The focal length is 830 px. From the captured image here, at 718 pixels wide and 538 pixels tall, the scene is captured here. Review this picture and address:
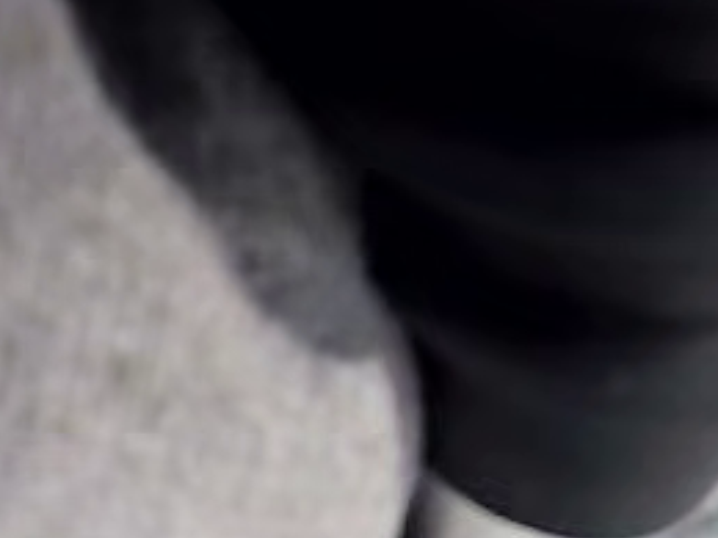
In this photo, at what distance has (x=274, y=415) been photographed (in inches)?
2.47

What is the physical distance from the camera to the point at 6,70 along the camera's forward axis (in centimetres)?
5.5

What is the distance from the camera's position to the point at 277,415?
2.48 inches

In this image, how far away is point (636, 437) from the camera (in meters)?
0.06

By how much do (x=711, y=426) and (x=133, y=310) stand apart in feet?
0.14

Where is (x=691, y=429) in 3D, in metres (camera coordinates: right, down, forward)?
(0.023, 0.012, 0.062)

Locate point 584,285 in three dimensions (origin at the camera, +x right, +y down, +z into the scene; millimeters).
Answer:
(15, 1, 60)

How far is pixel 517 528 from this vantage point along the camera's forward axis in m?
0.07

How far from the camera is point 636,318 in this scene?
0.06 metres

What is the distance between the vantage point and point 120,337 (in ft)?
0.18

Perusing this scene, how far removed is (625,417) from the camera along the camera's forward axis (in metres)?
0.06

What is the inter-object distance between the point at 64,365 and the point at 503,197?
0.03 meters

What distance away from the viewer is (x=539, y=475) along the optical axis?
0.218 ft

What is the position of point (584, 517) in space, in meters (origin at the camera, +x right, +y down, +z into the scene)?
(0.018, 0.020, 0.068)
